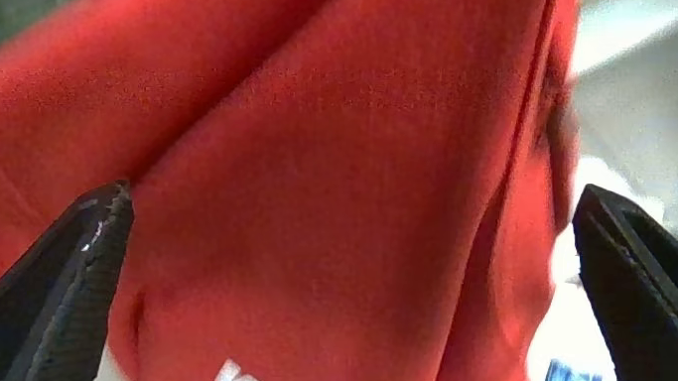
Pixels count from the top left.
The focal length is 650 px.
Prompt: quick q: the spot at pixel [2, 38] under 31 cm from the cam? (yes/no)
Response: no

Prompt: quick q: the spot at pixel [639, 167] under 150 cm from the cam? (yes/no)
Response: yes

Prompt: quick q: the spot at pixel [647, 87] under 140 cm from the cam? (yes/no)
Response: yes

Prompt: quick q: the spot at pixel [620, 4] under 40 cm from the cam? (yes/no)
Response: no

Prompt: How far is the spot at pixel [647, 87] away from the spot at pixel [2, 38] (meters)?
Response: 0.955

